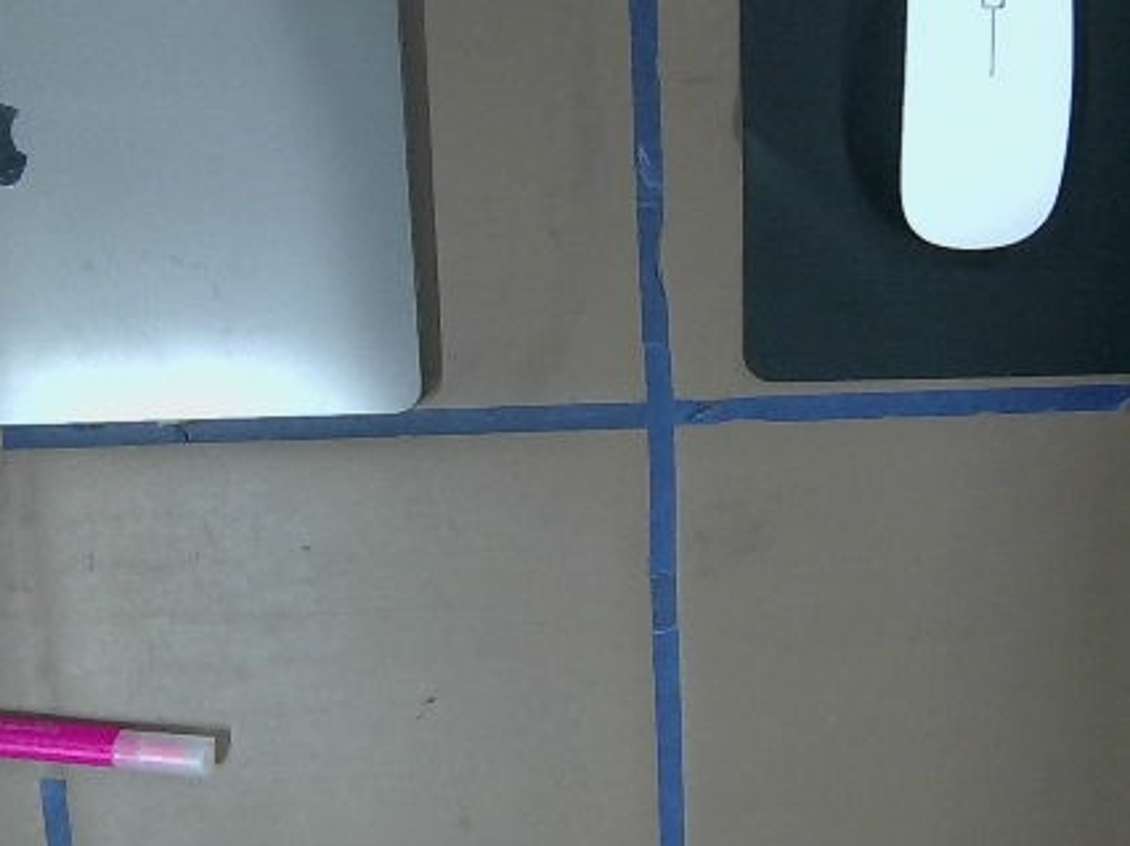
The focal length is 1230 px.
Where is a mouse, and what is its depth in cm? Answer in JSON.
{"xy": [988, 33], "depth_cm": 42.3}
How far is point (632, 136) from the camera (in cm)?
45.0
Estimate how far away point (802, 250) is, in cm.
45.7
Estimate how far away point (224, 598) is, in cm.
48.1
